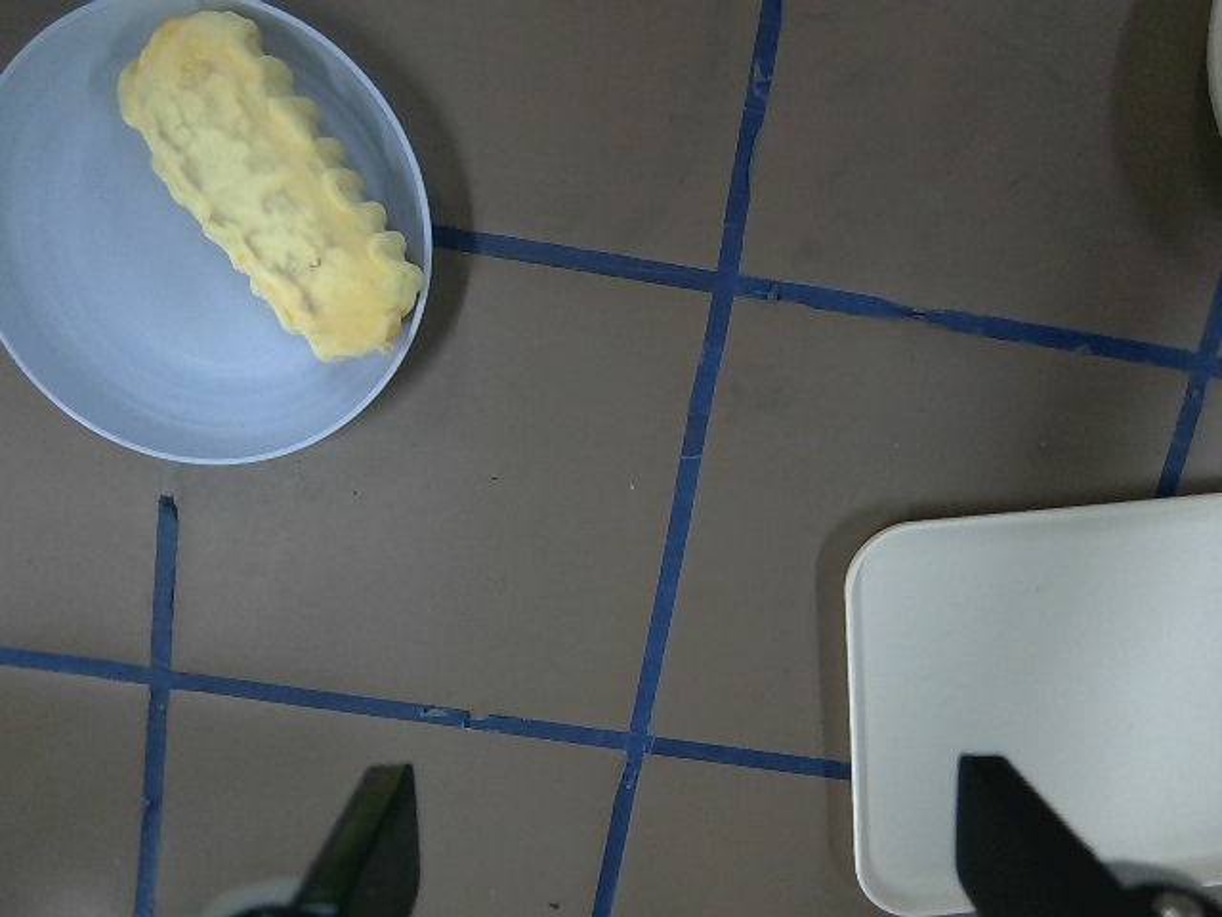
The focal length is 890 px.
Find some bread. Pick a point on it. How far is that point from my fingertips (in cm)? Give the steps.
Where the fingertips would meet: at (680, 778), depth ≈ 16.0 cm
Bread: at (239, 151), depth ≈ 34.9 cm
Ahead = object depth - fingertip depth = 34.9 - 16.0 = 18.9 cm
Right of the fingertips ≈ -15.9 cm
Down from the fingertips ≈ -17.8 cm
Total distance = √(ahead² + right² + down²) = √(18.9² + (-15.9)² + (-17.8)²) = 30.4 cm
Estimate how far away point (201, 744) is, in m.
0.453
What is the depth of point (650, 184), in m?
0.401
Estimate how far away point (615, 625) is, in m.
0.445
